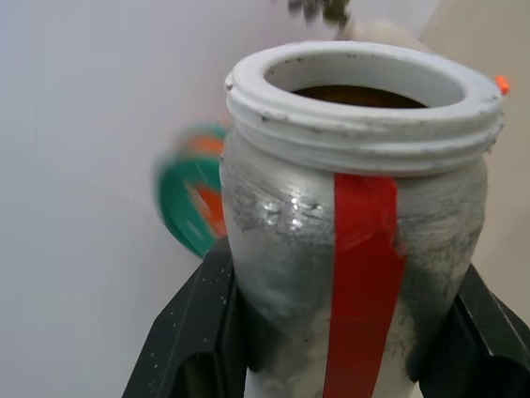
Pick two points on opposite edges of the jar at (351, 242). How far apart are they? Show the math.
Actual size ≈ 4.1 cm
Edge pixels: (229, 242), (476, 242)
Size in the image = 476 - 229 = 247 px
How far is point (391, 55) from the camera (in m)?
0.067
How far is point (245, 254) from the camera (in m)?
0.061
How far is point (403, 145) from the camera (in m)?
0.052
